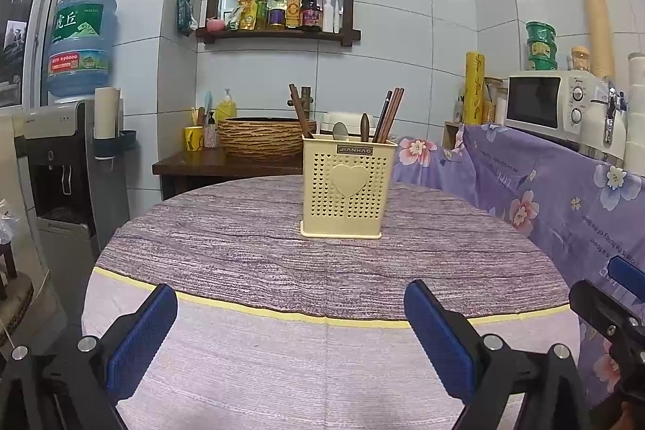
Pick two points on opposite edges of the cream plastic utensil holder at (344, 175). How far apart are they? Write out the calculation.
Physical span ≈ 13.0 cm
Edges: (304, 185), (388, 189)
Apparent span = √((388 − 304)² + (189 − 185)²) = 84 px
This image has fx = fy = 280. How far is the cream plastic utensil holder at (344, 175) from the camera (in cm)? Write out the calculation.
Distance from the camera = focal length × physical span / apparent span = 280 × 13.0 / 84 = 43.3 cm
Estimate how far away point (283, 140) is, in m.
0.945
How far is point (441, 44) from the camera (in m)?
1.155
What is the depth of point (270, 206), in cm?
56.7
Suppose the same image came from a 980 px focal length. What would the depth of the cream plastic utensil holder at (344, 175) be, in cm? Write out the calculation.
Distance from the camera = focal length × physical span / apparent span = 980 × 13.0 / 84 = 151.7 cm
